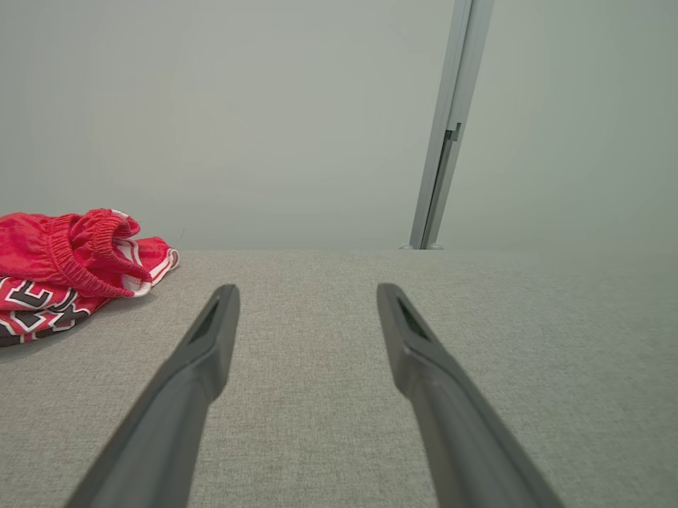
pixel (141, 329) camera depth (centimeters) = 29
pixel (208, 168) camera depth (centimeters) = 66
pixel (328, 428) camera depth (centimeters) = 22
pixel (354, 200) camera depth (centimeters) = 73
pixel (299, 161) camera depth (centimeters) = 67
pixel (573, 295) camera depth (centimeters) = 39
